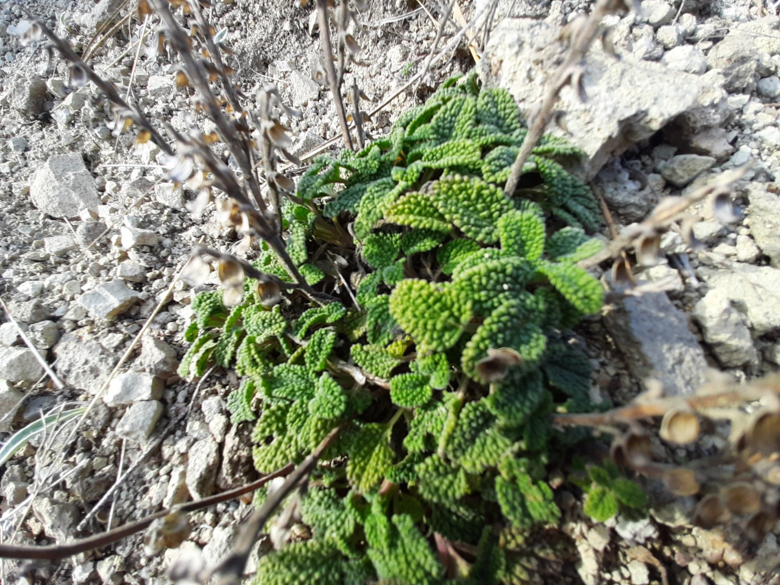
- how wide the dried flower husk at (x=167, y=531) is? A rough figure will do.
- 1 cm
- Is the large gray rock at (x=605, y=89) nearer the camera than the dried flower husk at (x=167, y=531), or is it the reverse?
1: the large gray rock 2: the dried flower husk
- 2: the dried flower husk
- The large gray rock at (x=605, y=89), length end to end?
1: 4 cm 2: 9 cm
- 2: 9 cm
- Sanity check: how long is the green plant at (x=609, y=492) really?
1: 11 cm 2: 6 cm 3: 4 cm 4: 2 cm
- 4: 2 cm
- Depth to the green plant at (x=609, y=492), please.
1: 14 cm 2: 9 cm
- 1: 14 cm
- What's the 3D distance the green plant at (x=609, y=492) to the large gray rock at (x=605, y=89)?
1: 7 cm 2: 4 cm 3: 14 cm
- 3: 14 cm
